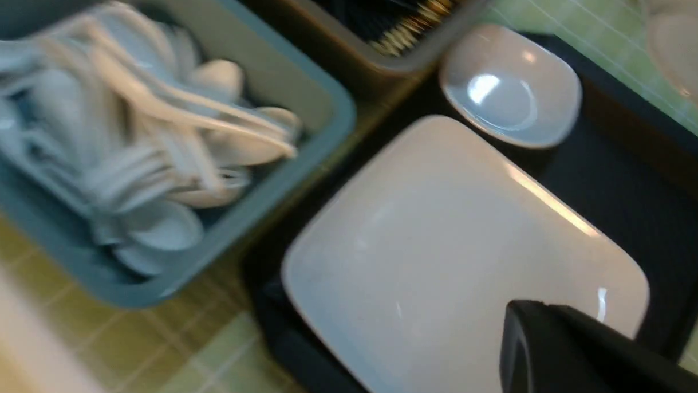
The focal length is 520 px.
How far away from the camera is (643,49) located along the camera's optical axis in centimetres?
58.3

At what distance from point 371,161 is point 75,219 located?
0.759 ft

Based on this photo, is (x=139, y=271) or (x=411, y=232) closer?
(x=139, y=271)

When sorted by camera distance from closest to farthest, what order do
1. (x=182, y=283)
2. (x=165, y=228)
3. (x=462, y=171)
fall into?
(x=182, y=283) < (x=165, y=228) < (x=462, y=171)

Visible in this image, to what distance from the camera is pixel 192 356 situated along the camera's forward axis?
0.370 meters

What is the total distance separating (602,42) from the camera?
577 mm

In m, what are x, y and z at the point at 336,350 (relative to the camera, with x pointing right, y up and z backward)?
(-0.009, -0.114, -0.382)

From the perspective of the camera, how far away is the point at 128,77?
379 millimetres

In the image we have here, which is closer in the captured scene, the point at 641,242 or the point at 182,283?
the point at 182,283

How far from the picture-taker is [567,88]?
0.514 meters

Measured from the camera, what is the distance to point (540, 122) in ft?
1.665

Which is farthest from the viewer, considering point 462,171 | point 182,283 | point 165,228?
point 462,171

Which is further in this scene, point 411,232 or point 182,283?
point 411,232

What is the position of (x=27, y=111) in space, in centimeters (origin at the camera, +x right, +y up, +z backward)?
(-24.8, 6.5, -40.2)

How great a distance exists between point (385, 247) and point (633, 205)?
9.62 inches

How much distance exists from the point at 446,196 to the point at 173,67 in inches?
9.78

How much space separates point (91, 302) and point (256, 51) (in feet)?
0.729

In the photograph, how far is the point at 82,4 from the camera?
466 mm

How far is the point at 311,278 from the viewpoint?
397 mm

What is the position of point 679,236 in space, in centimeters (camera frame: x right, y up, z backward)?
(30.4, -3.7, -47.7)

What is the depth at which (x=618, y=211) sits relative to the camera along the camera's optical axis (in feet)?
1.573

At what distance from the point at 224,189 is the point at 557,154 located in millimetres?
314

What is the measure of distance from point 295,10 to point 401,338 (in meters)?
0.275
